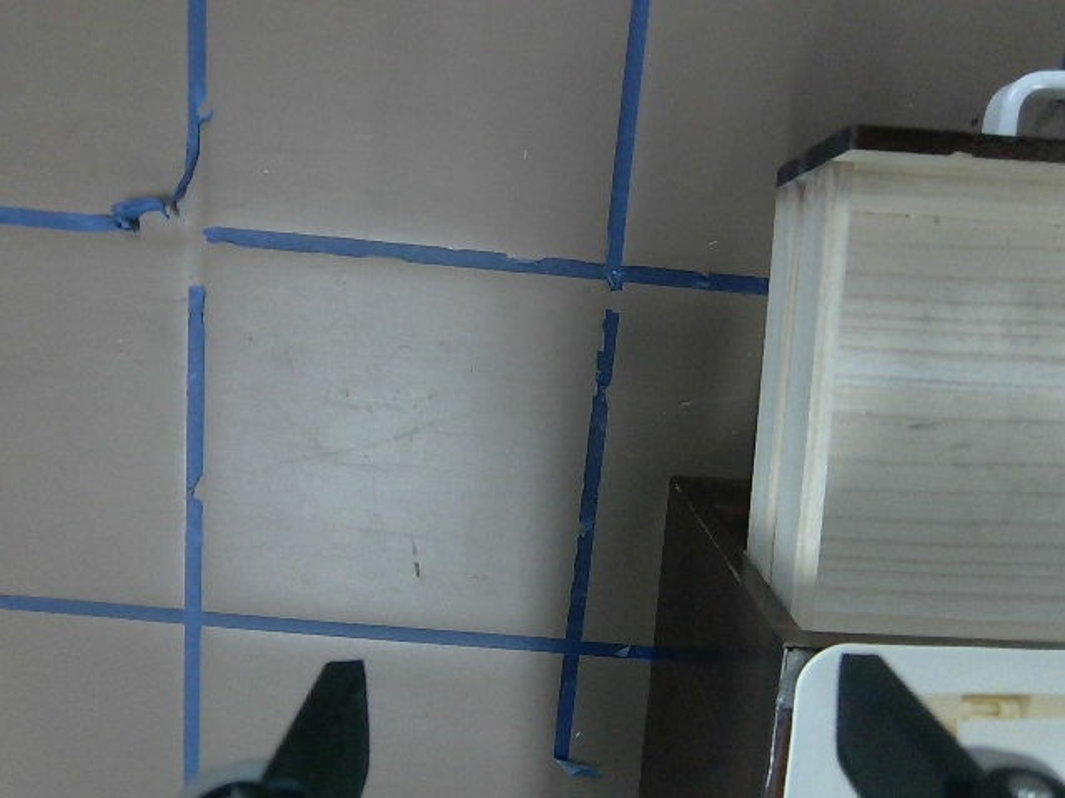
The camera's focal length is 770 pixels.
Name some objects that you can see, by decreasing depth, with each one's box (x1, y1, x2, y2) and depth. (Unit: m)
blue tape: [0, 595, 183, 623], 0.482 m
blue tape: [624, 266, 769, 296], 0.448 m
blue tape: [183, 286, 206, 781], 0.447 m
blue tape: [111, 196, 170, 231], 0.437 m
blue tape: [0, 206, 120, 233], 0.436 m
blue tape: [606, 0, 651, 289], 0.428 m
blue tape: [170, 0, 211, 206], 0.428 m
white handle: [982, 70, 1065, 136], 0.395 m
wooden box: [749, 128, 1065, 640], 0.347 m

